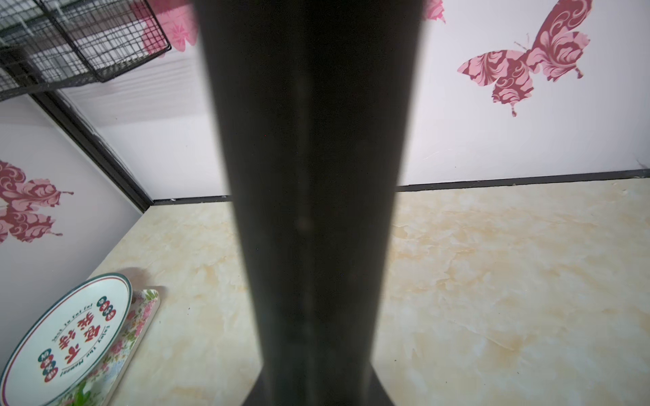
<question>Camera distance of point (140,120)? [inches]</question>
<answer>~21.2 in</answer>
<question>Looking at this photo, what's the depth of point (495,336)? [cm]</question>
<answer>~28.9 cm</answer>
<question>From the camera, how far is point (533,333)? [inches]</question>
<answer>~11.1 in</answer>
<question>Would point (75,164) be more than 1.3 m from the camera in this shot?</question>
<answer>no</answer>
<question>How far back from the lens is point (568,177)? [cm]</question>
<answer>~44.8 cm</answer>
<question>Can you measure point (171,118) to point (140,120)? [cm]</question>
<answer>~8.4 cm</answer>
